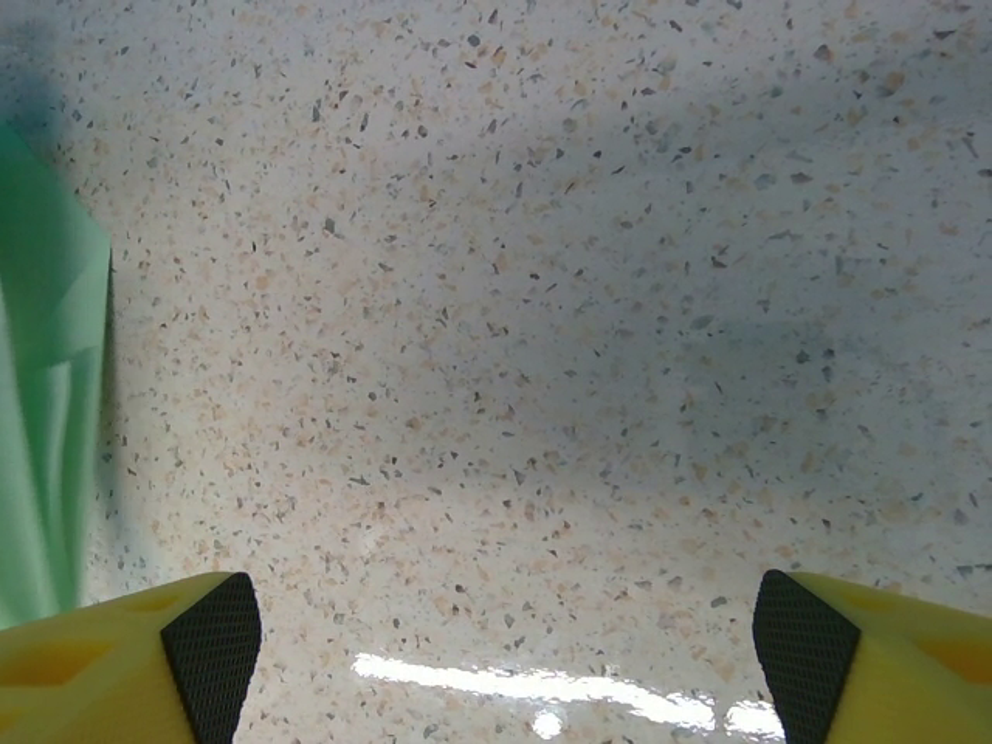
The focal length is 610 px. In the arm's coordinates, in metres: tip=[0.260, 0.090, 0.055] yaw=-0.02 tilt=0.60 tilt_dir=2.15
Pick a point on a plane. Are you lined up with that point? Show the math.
Plane: pixel (45, 420)
Spot straight below the gripper: (582, 534)
Offset right in the picture ~ -0.178 m
Offset up in the picture ~ 0.024 m
Picture right, in the arm's axes = (cos(yaw), sin(yaw)) = (cos(-0.02), sin(-0.02)) = (1.000, -0.020)
Picture up, in the arm's axes = (-sin(yaw), cos(yaw)) = (0.020, 1.000)
Move = offset right * picture right + offset up * picture up = -0.178 * (1.000, -0.020) + 0.024 * (0.020, 1.000) = (-0.178, 0.028) m
Goal = tip + move = (0.260, 0.090) + (-0.178, 0.028) = (0.082, 0.118) m
Length of the move = sqrt((-0.178)**2 + 0.028**2) = 0.180 m
Lined up (within 0.02 m)? 0.180 >= 0.02, so no
